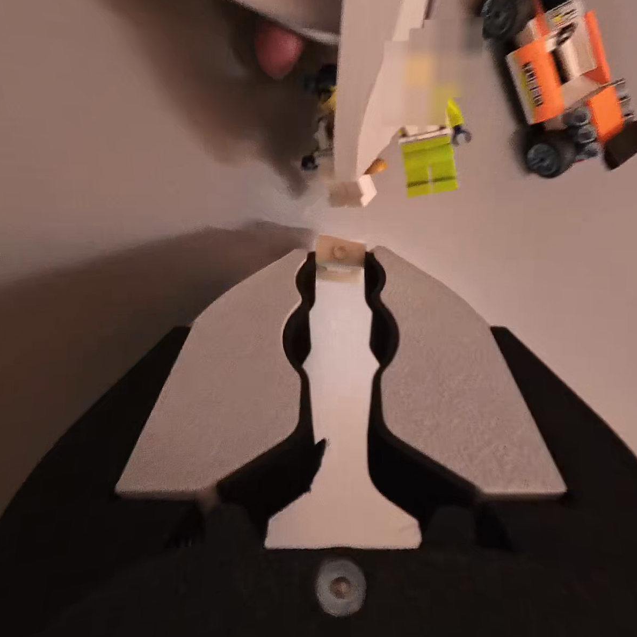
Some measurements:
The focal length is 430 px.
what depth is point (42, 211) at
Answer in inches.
Roughly 5.1 in.
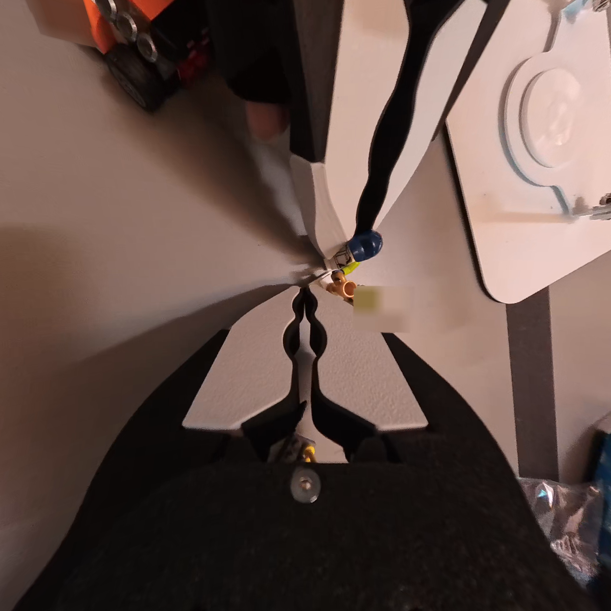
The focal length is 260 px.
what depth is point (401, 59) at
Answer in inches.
Roughly 2.9 in.
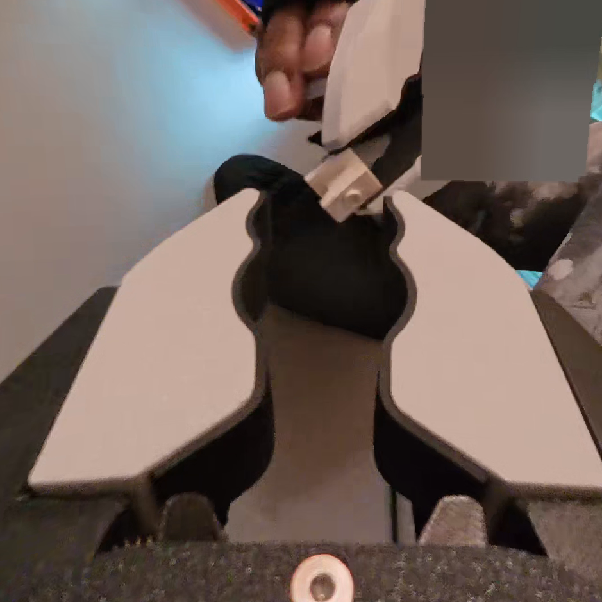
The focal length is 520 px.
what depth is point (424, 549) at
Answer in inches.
Roughly 2.2 in.
